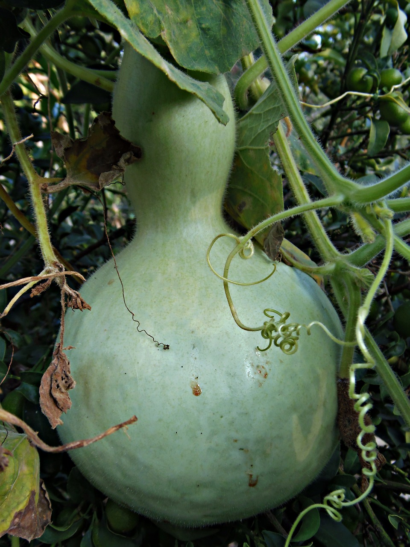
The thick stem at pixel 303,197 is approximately 0.9cm in width.
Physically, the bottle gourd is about 30.3cm in length.
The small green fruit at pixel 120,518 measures 2.6cm across.
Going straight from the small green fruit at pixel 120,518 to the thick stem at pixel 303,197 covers 26.4cm.
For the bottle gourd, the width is 17.9cm.
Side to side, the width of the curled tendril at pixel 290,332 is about 2.6cm.
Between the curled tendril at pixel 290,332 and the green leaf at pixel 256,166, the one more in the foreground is the curled tendril.
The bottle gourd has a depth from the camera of 47.6cm.
